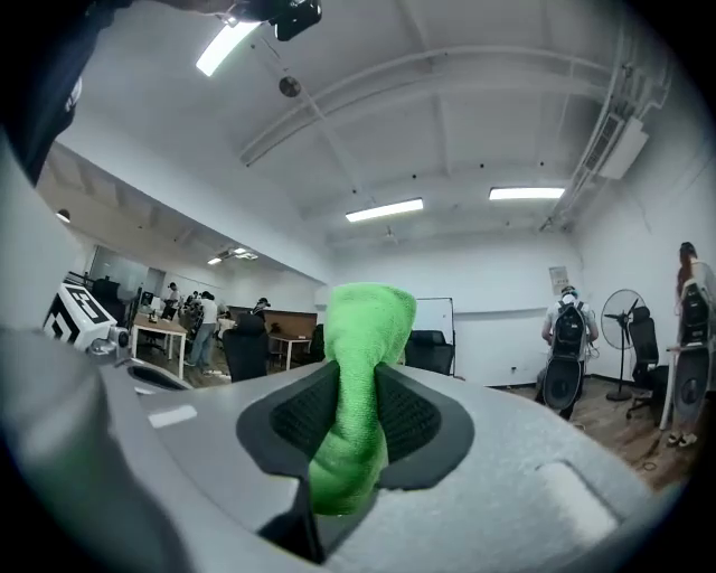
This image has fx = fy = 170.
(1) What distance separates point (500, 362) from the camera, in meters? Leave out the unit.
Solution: 2.253
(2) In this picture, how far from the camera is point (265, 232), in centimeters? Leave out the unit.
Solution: 246.6
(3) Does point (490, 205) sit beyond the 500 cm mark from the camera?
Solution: No
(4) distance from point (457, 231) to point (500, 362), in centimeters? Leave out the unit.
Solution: 257.2
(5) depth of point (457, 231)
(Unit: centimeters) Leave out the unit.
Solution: 303.6
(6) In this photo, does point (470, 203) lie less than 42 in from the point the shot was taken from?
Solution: No
